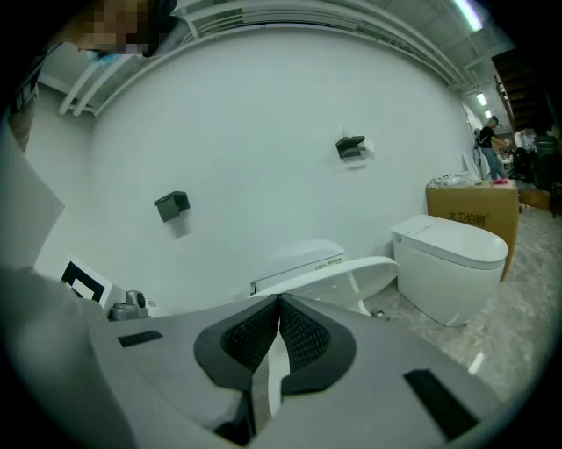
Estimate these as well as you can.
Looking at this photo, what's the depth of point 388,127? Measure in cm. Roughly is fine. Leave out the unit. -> 71
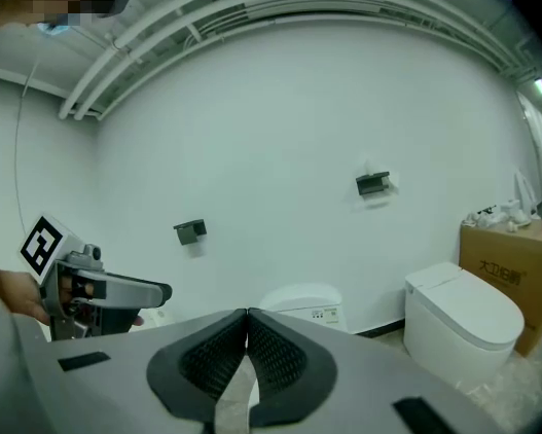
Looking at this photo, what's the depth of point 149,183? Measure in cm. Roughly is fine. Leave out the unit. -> 96
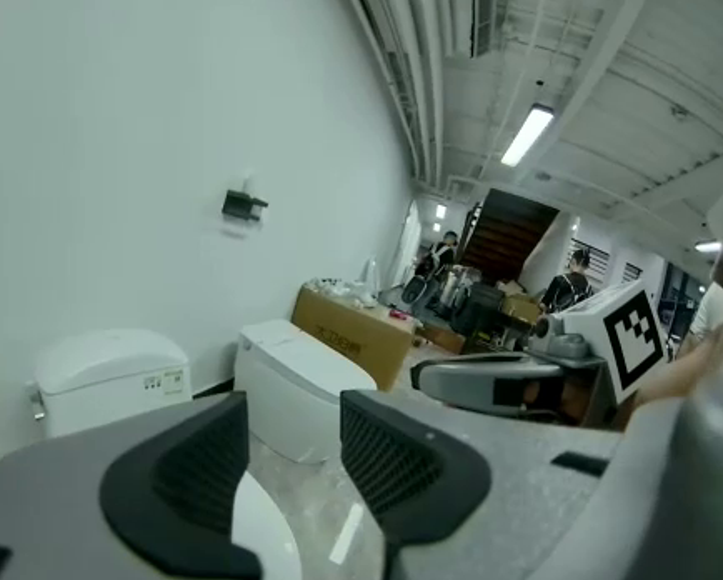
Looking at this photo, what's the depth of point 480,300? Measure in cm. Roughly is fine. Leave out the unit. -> 379
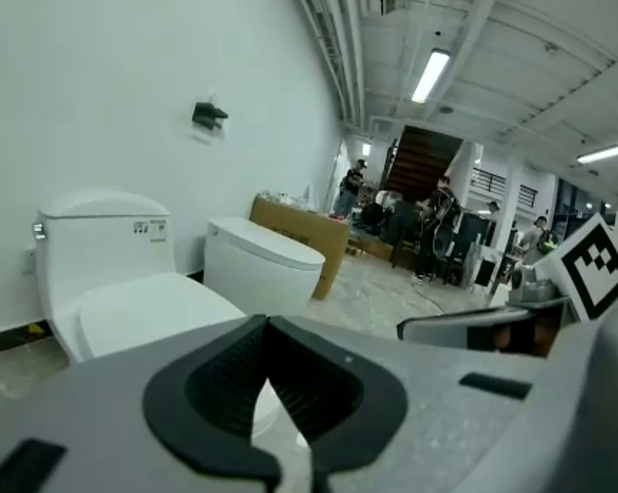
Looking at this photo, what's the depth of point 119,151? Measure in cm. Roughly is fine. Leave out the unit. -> 56
